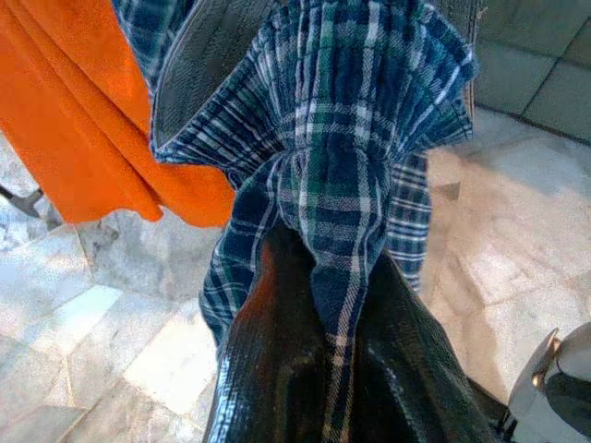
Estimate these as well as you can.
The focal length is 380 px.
I need to know which of point (x=379, y=20) and point (x=69, y=285) is farther from the camera. Answer: Point (x=69, y=285).
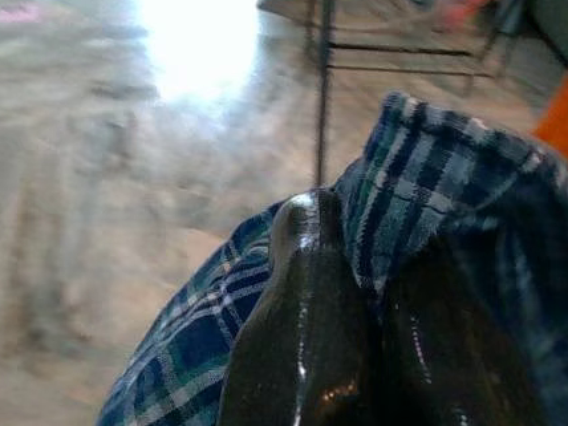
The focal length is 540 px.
I need to know which of point (x=141, y=138) and point (x=486, y=311) is farther from the camera. Answer: Point (x=141, y=138).
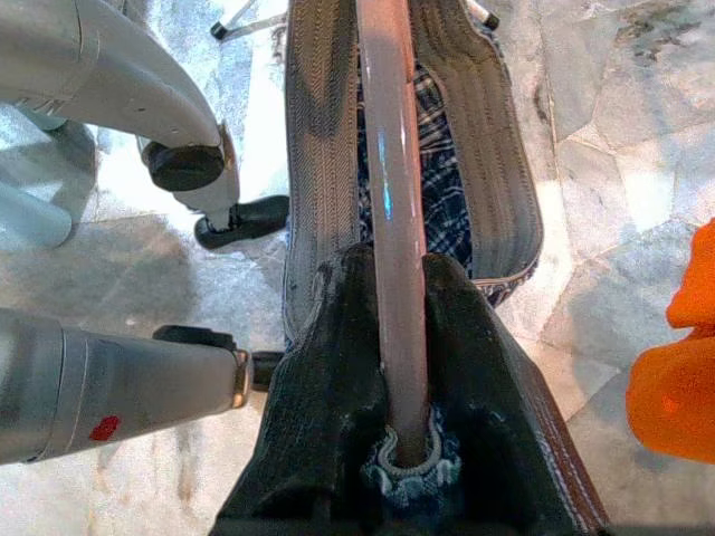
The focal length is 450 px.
I need to know which of point (x=123, y=101) and point (x=249, y=369) is farther from the camera. Answer: Point (x=249, y=369).
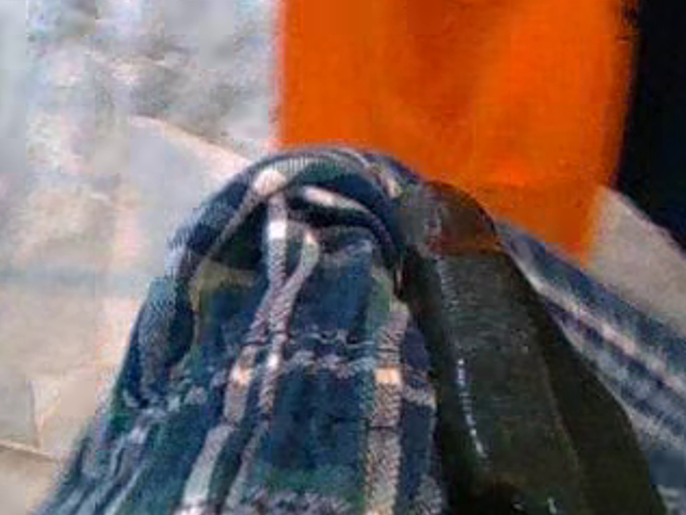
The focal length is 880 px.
I need to know which of point (x=178, y=258) and point (x=7, y=286) is farther from the camera. Answer: Point (x=7, y=286).
